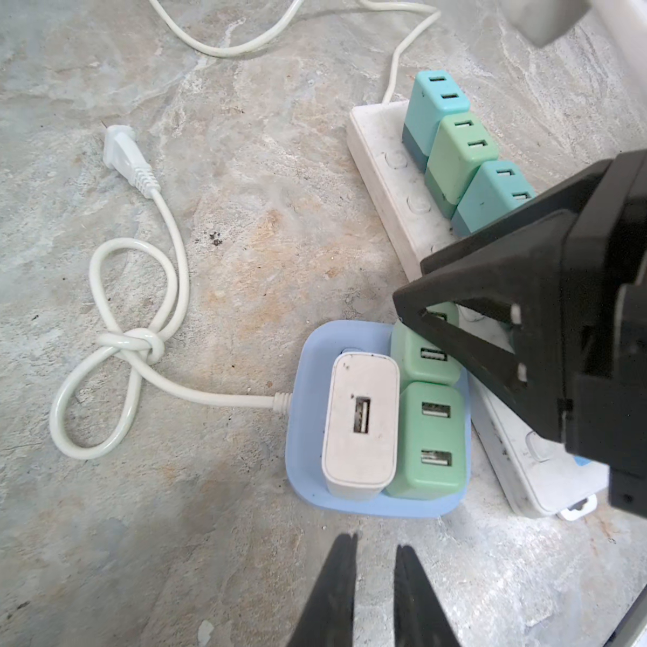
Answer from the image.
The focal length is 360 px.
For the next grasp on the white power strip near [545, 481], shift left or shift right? right
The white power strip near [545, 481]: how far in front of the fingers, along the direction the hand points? approx. 73 millimeters
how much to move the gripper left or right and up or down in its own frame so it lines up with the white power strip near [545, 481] right: 89 millimeters, down: 59 millimeters
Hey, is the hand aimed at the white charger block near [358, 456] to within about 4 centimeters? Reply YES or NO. YES
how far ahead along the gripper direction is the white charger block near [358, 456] approx. 46 millimeters
